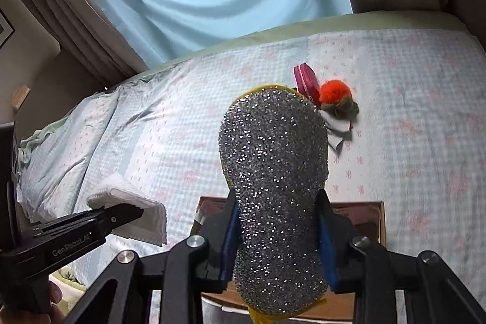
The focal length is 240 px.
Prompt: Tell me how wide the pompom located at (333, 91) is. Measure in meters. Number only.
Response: 0.070

